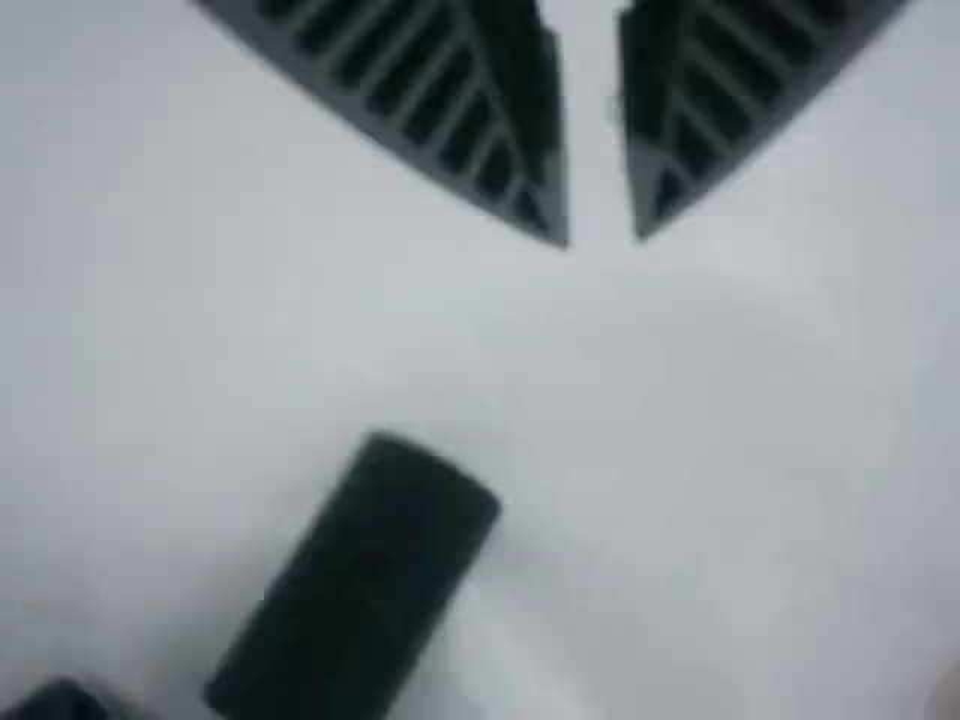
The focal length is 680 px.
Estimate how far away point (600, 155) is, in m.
0.164
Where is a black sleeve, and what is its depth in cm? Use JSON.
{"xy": [362, 576], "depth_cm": 16.7}
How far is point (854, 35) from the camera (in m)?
0.062
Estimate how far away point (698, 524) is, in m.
0.185
